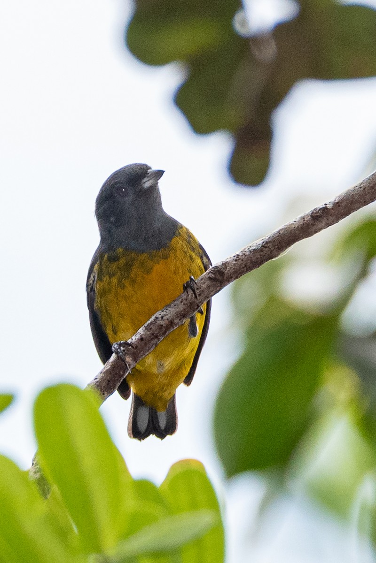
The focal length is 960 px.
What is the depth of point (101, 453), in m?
0.167
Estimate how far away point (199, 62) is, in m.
0.245
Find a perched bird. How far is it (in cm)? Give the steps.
Position in the image: (144, 290)
Endpoints: (131, 166), (160, 436)
Apparent span = √((160 − 131)² + (436 − 166)²) = 272 px
Physical span ≈ 9.5 cm
Depth = focal length × physical span / apparent span = 960 × 9.5 / 272 = 33.5 cm
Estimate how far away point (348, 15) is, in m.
0.238
